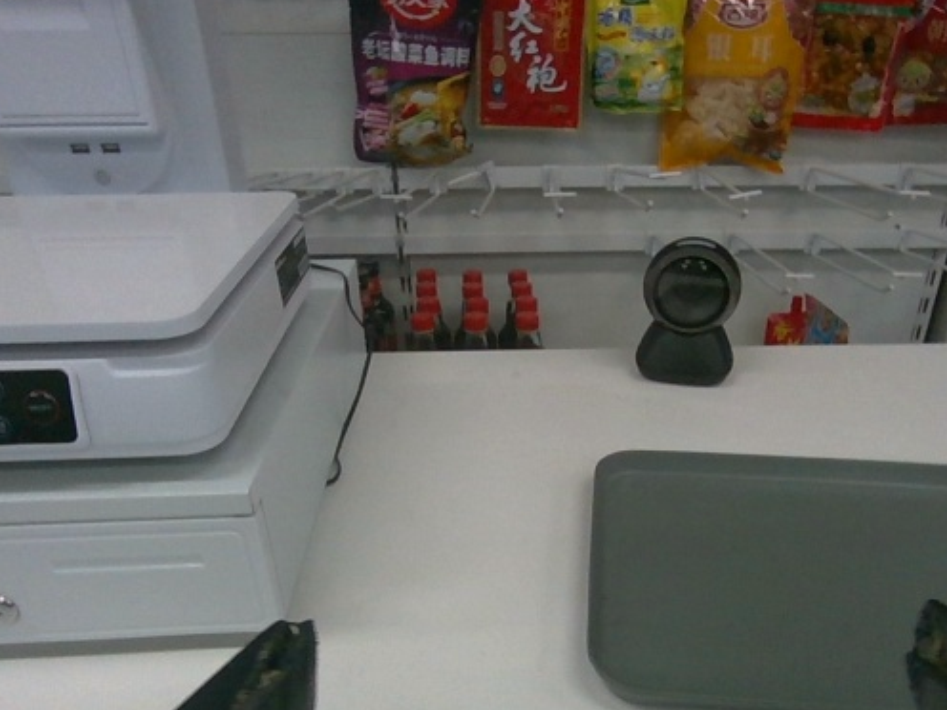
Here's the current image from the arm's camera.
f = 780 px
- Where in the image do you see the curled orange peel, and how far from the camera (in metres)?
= No curled orange peel in view
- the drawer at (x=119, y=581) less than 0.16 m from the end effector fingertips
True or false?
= False
